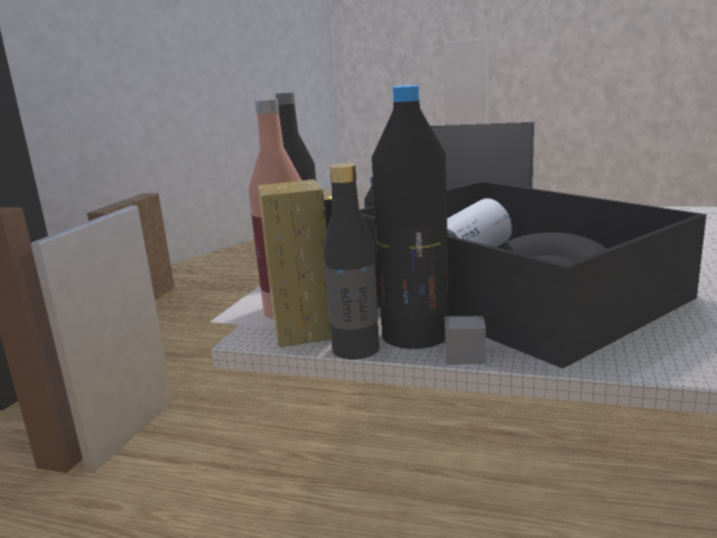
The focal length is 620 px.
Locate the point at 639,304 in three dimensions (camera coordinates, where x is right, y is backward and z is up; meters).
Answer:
(0.348, -0.771, -0.044)

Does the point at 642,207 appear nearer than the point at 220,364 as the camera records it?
No

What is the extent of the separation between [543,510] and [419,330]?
3.992ft

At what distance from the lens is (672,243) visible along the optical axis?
0.788 m

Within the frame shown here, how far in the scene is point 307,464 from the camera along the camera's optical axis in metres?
1.998

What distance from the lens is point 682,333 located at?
0.765m

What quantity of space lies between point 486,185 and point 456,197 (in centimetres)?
6.7

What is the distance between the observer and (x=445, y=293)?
0.769 m

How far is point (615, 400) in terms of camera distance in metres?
0.673

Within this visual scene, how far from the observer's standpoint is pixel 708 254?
103.3cm

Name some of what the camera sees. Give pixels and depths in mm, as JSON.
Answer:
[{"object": "bottle", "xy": [411, 226], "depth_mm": 722}, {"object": "box", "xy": [296, 260], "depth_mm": 770}, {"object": "block", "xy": [465, 340], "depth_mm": 716}]

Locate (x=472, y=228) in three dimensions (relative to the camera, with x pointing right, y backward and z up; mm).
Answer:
(163, -895, 59)

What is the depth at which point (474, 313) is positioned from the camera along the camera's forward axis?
79.5 centimetres

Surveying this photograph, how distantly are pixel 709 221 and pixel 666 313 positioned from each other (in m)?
0.513

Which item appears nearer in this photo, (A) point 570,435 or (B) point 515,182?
(B) point 515,182

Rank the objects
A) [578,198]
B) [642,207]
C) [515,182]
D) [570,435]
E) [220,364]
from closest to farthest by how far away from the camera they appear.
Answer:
[220,364], [642,207], [578,198], [515,182], [570,435]

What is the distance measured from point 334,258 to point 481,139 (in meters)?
0.838

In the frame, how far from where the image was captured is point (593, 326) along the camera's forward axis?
0.718 metres
